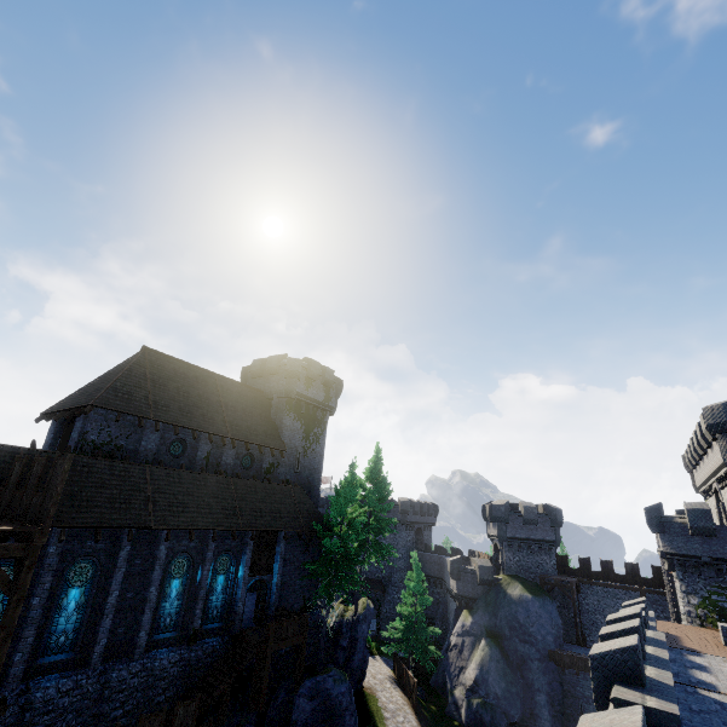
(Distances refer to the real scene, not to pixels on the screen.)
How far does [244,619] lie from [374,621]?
39329 mm

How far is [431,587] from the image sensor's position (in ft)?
169

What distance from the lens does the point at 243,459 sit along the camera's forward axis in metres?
29.9

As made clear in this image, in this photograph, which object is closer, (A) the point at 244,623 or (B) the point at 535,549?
(A) the point at 244,623

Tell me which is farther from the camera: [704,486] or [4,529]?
[704,486]

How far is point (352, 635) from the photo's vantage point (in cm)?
2921

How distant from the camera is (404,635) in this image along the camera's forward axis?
35842mm

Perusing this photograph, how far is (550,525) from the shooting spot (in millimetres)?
39945

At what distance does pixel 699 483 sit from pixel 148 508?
154 feet

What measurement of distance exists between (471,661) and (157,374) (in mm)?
35570

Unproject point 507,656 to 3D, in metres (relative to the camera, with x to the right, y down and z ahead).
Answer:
(12.20, 25.11, 33.22)

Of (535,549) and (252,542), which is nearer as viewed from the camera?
(252,542)

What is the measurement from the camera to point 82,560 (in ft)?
57.9

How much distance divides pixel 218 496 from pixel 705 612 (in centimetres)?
3395

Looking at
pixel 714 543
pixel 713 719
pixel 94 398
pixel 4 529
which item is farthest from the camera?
pixel 714 543

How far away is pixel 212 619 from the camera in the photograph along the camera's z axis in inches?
886

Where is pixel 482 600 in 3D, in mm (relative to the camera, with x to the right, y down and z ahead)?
(11390, 23120, 37679)

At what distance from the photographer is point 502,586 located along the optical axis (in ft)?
124

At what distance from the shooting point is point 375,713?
29445 mm

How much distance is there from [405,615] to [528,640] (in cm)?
1096

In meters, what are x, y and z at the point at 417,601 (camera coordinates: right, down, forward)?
(5.21, 23.35, 37.71)

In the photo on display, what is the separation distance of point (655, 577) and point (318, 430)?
34.2 meters

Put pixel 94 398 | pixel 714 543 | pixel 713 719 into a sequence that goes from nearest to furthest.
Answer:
1. pixel 713 719
2. pixel 94 398
3. pixel 714 543
